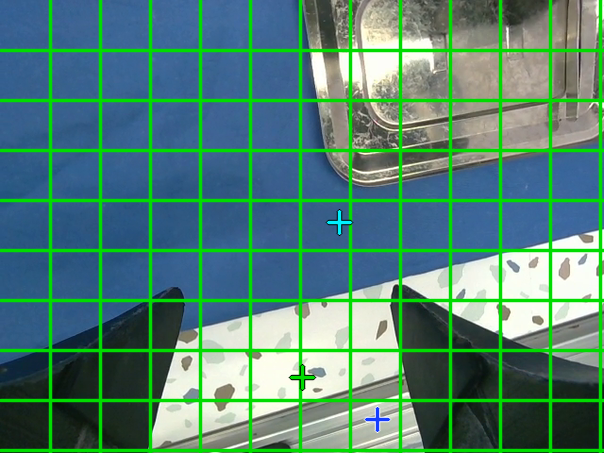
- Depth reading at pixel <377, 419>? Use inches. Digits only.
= 13.1
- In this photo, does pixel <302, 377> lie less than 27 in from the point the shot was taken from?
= yes
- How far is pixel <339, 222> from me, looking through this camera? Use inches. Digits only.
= 10.9
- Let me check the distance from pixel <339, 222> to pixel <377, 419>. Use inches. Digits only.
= 7.6
